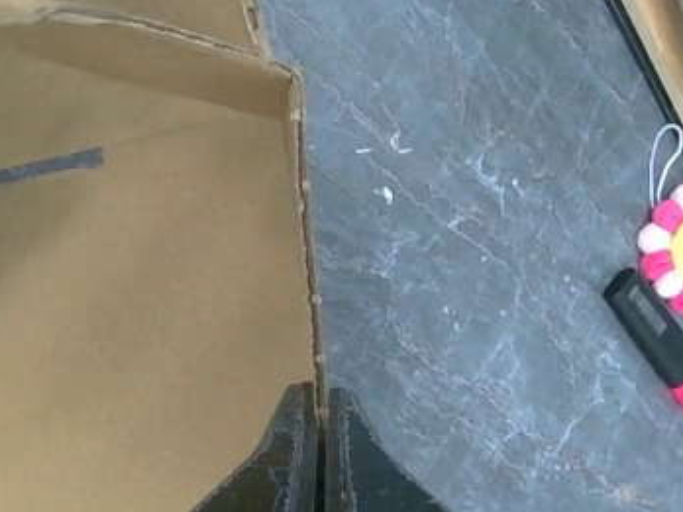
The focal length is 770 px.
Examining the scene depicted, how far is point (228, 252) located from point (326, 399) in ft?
0.203

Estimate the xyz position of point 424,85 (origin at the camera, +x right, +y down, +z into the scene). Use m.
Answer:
(0.039, -0.080, 0.366)

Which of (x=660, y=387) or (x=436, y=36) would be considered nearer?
(x=436, y=36)

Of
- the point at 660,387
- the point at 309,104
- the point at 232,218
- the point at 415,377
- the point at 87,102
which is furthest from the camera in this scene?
the point at 660,387

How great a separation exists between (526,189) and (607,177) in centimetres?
5.6

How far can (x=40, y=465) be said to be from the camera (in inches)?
9.24

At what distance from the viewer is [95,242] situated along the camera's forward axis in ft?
0.681

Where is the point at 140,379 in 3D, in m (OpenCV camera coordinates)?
(-0.054, 0.033, 0.205)

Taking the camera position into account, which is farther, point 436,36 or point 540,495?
point 540,495

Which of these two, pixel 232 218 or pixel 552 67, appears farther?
pixel 552 67

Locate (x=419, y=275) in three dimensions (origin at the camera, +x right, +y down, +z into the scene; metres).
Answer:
(0.037, 0.010, 0.368)

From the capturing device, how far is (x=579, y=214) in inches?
16.18

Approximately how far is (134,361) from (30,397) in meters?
0.051

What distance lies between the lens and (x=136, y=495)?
211 millimetres

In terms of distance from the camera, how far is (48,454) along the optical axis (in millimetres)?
231

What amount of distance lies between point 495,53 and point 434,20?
38 millimetres

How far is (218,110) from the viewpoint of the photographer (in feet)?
0.589

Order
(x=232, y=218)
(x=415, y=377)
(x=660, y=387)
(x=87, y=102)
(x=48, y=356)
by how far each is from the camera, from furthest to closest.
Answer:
(x=660, y=387) > (x=415, y=377) > (x=48, y=356) > (x=87, y=102) > (x=232, y=218)

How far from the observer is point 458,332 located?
0.378 metres

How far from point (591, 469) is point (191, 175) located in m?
0.323

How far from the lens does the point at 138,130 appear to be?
193 mm

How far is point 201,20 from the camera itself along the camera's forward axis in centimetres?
17.0

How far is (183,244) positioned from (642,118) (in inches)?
12.74
